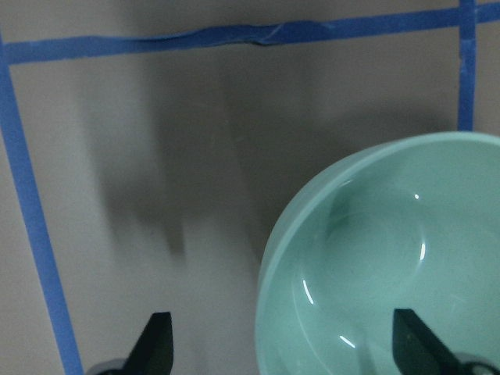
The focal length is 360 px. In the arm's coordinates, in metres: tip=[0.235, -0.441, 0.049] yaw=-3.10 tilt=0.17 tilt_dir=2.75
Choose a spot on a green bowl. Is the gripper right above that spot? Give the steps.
Green bowl: pixel (393, 230)
Where the gripper would land: (273, 303)
Offset right in the picture ≈ 0.074 m
Offset up in the picture ≈ 0.024 m
Picture right, in the arm's axes = (cos(yaw), sin(yaw)) = (cos(-3.10), sin(-3.10)) = (-0.999, -0.042)
Picture up, in the arm's axes = (-sin(yaw), cos(yaw)) = (0.042, -0.999)
Move = offset right × picture right + offset up × picture up = 0.074 × (-0.999, -0.042) + 0.024 × (0.042, -0.999) = (-0.073, -0.027) m
New position = tip + move = (0.235, -0.441) + (-0.073, -0.027) = (0.162, -0.468) m
Length of the move = √((-0.073)² + (-0.027)²) = 0.078 m
Lined up (within 0.02 m)? 0.078 ≥ 0.02, so no
